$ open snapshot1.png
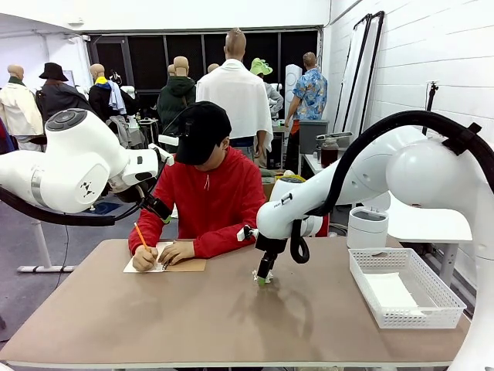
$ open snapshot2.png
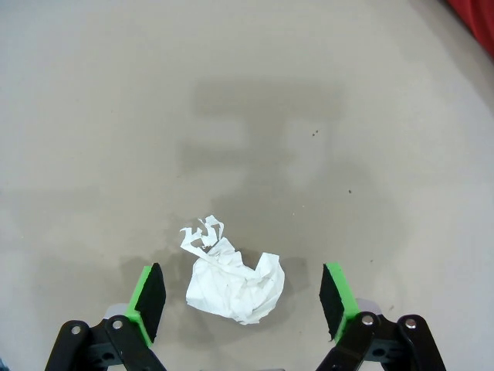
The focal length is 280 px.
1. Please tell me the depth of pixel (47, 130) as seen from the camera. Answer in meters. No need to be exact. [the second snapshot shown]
0.14 metres
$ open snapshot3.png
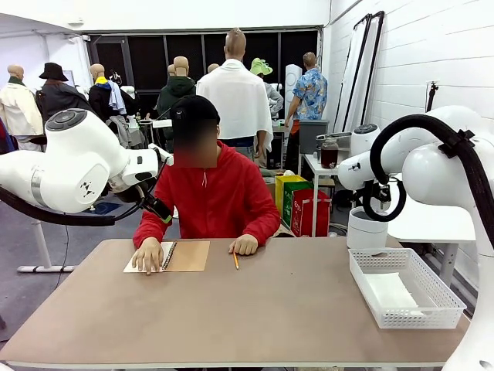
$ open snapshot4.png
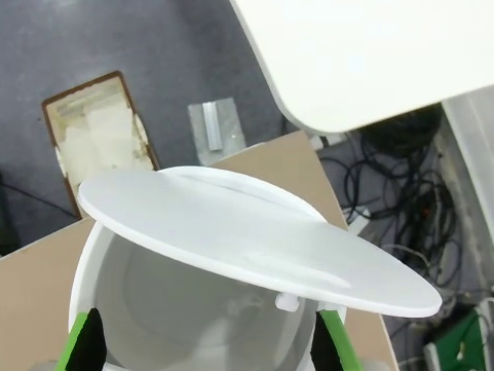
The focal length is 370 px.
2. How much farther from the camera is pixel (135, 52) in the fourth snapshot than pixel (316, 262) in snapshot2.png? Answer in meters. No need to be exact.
1.07 metres
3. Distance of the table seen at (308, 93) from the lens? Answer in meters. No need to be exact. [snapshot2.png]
0.14 metres
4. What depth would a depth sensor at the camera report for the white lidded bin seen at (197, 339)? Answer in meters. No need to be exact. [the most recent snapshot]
0.20 metres
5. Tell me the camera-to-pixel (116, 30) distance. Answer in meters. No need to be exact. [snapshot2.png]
0.13 metres
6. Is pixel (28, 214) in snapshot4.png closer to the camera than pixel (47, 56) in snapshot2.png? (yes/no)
no
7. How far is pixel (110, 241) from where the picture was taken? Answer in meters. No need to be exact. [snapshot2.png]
0.15 metres
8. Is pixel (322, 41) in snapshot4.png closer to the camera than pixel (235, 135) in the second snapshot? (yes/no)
no
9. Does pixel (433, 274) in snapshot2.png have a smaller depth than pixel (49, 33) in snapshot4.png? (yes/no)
yes
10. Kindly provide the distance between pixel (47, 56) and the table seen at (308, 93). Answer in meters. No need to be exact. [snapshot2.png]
0.16 metres
